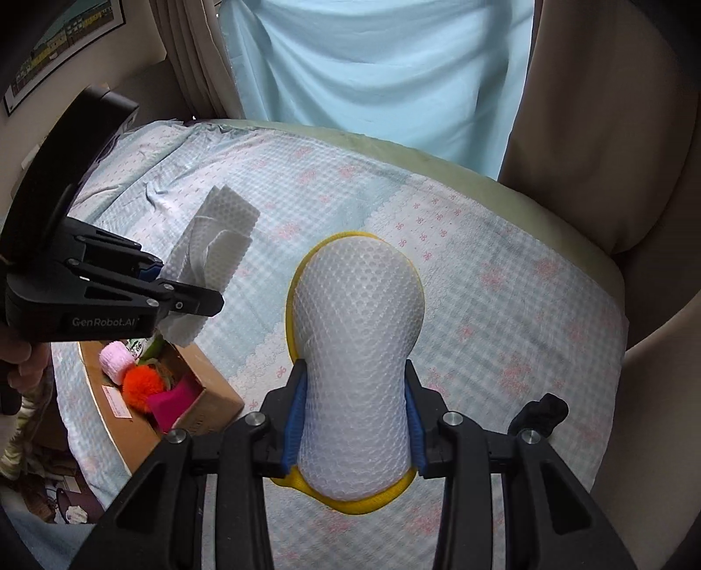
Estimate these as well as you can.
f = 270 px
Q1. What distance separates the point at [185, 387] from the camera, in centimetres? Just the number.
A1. 28.8

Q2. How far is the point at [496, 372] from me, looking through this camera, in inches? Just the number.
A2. 12.2

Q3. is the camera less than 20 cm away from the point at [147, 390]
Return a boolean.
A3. False

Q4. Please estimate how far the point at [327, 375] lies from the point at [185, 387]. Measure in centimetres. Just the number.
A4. 29.2

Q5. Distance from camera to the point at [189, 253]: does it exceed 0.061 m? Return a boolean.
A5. True

